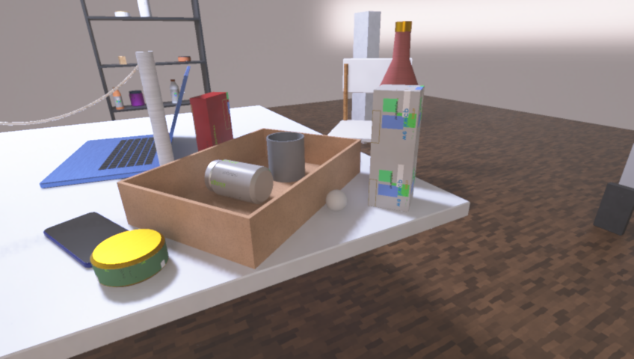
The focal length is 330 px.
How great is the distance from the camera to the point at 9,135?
109.5 centimetres

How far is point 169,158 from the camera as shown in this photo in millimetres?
660

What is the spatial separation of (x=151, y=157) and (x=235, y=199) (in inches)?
13.51

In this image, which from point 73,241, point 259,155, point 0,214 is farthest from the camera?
point 259,155

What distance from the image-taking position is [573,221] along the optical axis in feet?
6.011

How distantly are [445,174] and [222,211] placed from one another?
2356mm

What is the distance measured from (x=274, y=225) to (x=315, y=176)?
0.414 feet

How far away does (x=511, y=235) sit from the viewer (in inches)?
67.40

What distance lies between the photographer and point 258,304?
1.291m

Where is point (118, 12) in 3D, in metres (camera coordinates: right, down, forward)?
(-1.238, -1.042, 2.041)

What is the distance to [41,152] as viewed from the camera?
3.006ft

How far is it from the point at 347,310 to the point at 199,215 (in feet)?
3.188

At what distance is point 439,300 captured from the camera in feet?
4.248

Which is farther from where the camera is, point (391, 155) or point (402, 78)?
point (402, 78)

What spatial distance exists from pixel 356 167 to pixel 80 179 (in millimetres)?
589

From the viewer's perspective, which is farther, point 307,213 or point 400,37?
point 400,37

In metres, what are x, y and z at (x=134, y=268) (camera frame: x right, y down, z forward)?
(-0.218, 0.107, 0.390)

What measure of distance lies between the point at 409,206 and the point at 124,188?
1.511 ft

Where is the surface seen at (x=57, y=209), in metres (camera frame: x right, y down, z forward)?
(-0.471, 0.053, 0.593)

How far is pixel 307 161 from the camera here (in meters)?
0.783

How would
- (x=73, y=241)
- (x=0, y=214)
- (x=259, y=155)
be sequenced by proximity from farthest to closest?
(x=259, y=155) > (x=0, y=214) > (x=73, y=241)

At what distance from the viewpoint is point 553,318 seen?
119.8 cm

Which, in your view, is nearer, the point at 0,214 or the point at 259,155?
the point at 0,214
